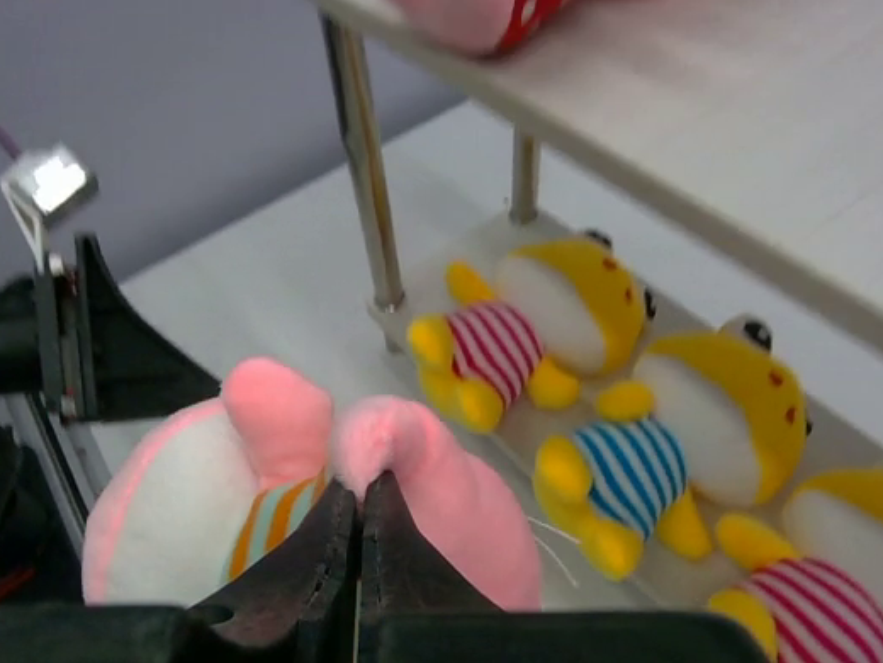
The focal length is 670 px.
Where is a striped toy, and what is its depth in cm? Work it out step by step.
Pixel: (836, 636)
Edges: (778, 653), (880, 609)
Size in the image = sqrt((880 - 778)^2 + (653 - 609)^2) = 111 px
Actual size: about 5.8 cm
Depth = focal length * actual size / size in the image = 670 * 5.8 / 111 = 35.0 cm
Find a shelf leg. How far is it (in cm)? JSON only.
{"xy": [523, 186], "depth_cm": 60.2}
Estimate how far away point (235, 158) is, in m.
0.775
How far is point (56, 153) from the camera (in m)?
0.376
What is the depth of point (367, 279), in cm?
71.2
